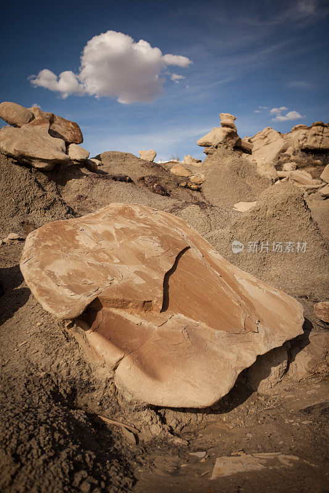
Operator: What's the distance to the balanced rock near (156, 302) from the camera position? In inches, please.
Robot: roughly 74 in
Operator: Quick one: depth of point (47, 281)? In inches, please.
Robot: roughly 69 in
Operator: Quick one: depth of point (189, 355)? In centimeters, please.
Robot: roughly 177 cm
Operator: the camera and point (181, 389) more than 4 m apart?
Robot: no
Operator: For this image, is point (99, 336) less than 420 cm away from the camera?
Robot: yes
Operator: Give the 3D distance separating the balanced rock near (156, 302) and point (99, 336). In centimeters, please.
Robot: roughly 39 cm
